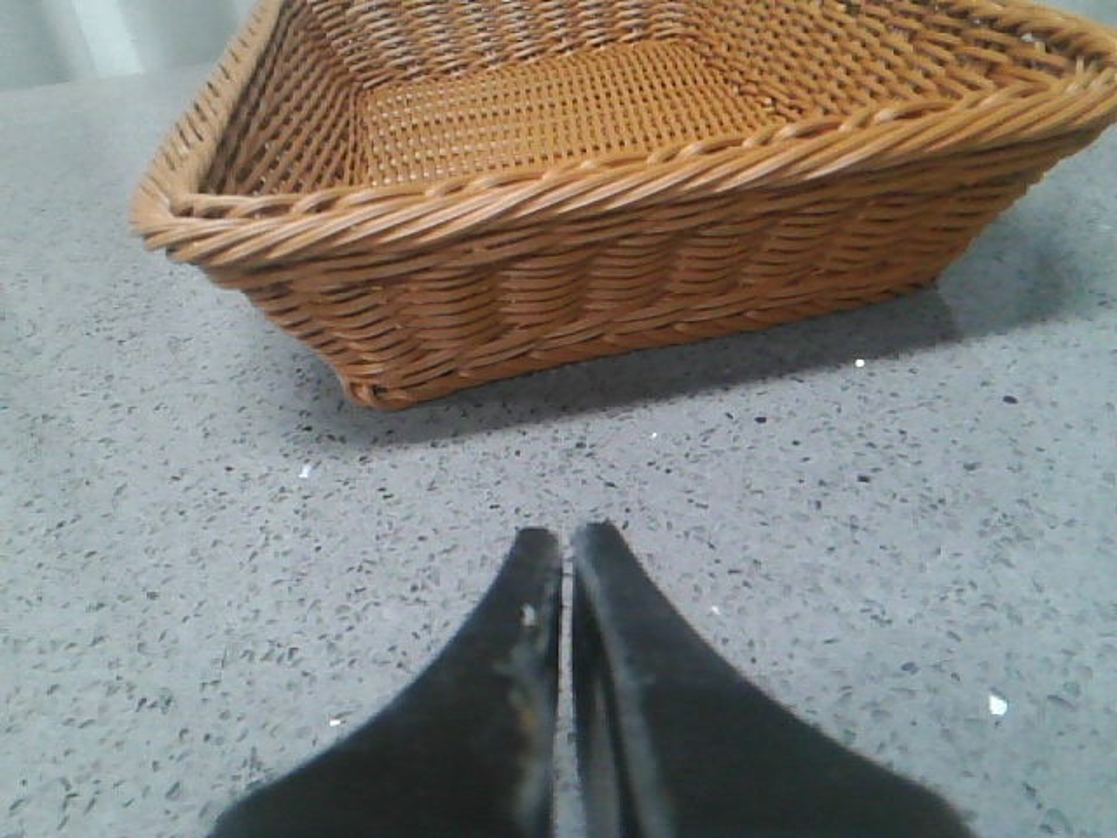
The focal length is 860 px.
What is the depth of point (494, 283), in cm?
20.1
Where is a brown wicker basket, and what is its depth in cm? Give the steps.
Position in the image: (611, 262)
Opposite edges: (133, 204), (1013, 204)
Size in the image = 1013 − 133 = 880 px
Physical size ≈ 20.8 cm
Depth = focal length × physical size / size in the image = 860 × 20.8 / 880 = 20.3 cm
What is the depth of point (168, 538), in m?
0.200
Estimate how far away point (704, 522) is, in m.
0.187
